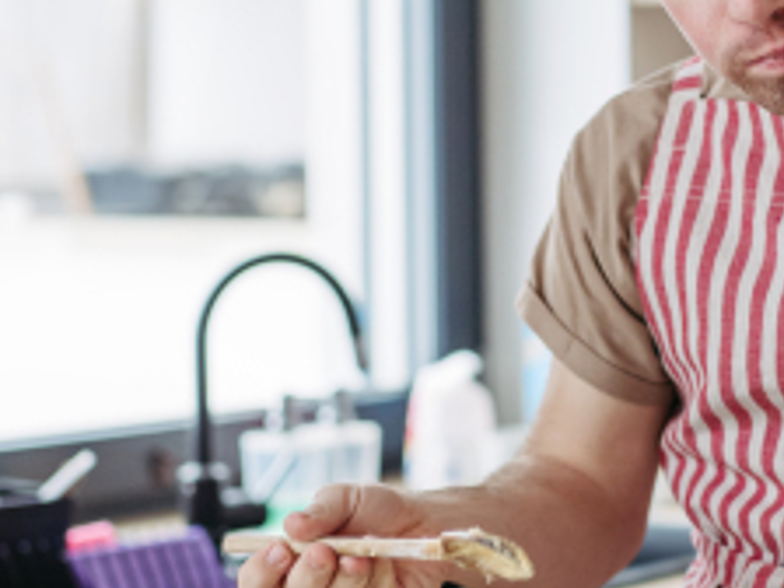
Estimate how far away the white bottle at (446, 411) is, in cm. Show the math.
Opposite edges: (454, 351), (454, 486)
True size: about 16.5 cm
Size in the image = 486 - 351 = 135 px
Focal length: about 2300 px
Depth = focal length * true size / size in the image = 2300 * 16.5 / 135 = 281.1 cm
